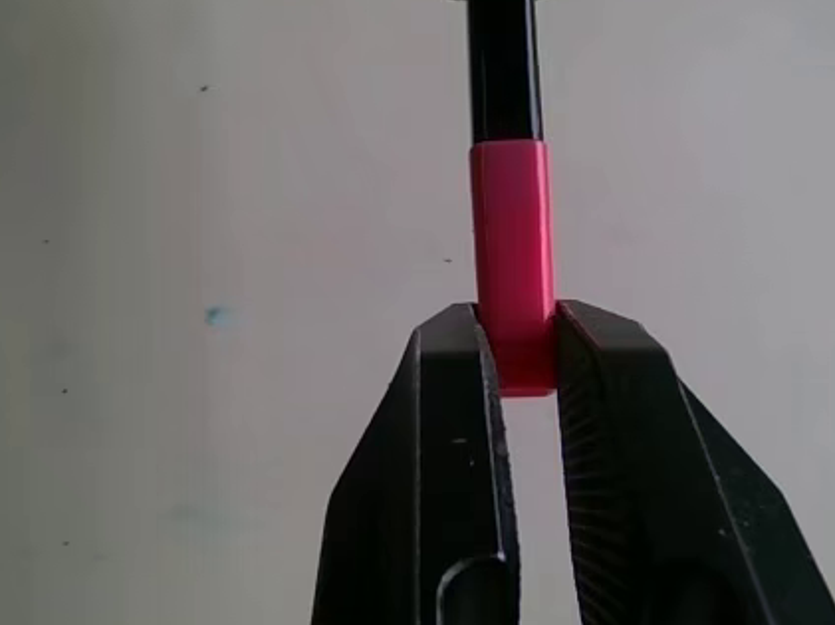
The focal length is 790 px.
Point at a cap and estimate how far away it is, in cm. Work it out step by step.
Pixel: (510, 258)
Edge pixels: (508, 140), (521, 396)
Span in pixels = sqrt((521 - 508)^2 + (396 - 140)^2) = 256 px
Actual span ≈ 3.3 cm
Distance = focal length * actual span / span in pixels = 790 * 3.3 / 256 = 10.2 cm
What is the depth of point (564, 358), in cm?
9.1
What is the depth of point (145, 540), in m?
0.159
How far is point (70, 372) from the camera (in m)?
0.171
